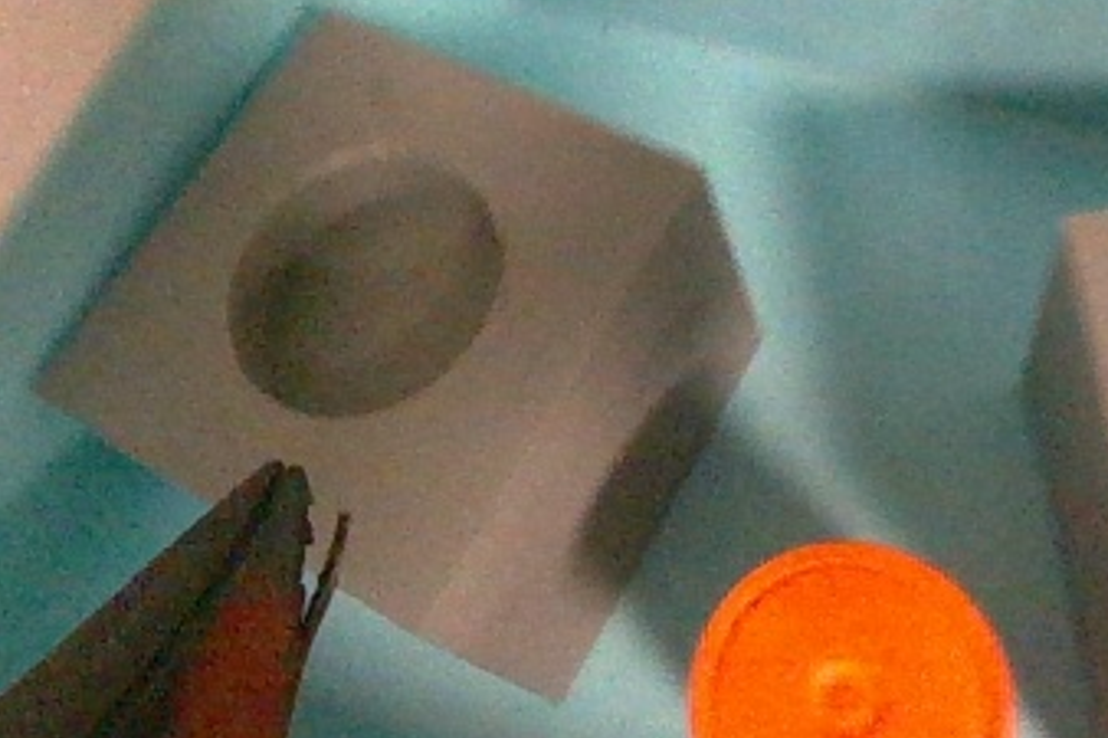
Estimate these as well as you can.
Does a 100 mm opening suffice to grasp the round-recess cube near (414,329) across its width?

Yes.

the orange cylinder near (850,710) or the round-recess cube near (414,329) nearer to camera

orange cylinder

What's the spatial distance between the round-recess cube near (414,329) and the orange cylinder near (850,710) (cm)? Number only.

9.5

